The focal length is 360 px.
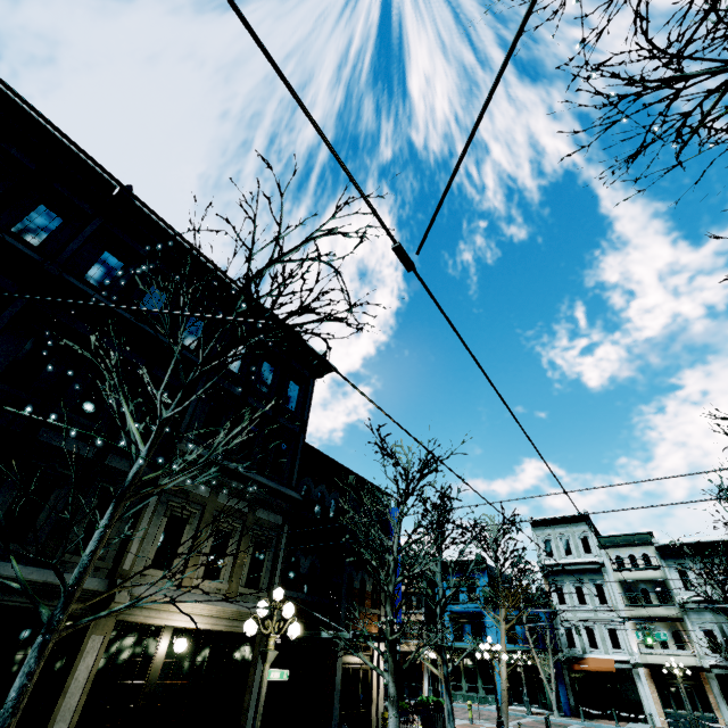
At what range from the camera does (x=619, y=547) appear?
31750mm

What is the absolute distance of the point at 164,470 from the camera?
759 cm

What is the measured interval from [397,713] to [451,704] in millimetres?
5400

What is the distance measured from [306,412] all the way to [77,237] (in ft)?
33.3

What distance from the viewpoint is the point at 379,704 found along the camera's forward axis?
14828 millimetres

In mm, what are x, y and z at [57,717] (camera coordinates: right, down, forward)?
(-6089, 7016, 7230)

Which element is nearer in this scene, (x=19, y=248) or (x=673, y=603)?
(x=19, y=248)

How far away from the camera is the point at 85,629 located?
805cm

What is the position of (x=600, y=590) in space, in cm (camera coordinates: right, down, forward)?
(2022, 1944, 3119)

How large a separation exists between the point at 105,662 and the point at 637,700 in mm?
36171

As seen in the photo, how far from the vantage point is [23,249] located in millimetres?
9375

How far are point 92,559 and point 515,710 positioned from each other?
123 ft

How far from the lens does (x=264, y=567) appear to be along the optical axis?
485 inches

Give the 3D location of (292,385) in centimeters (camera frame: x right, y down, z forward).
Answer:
(-325, 96, 1666)

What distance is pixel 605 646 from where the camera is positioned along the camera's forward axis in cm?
2881

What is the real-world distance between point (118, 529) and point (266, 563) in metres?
4.95

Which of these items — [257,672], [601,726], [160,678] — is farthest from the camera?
[601,726]

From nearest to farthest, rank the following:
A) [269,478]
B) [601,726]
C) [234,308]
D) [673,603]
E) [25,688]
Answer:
[25,688] < [234,308] < [269,478] < [601,726] < [673,603]

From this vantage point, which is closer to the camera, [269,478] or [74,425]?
[74,425]

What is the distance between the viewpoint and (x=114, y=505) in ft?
20.5

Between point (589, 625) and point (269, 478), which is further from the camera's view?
point (589, 625)

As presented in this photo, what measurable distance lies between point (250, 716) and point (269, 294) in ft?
38.7

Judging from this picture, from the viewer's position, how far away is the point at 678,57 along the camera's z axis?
5.37 meters
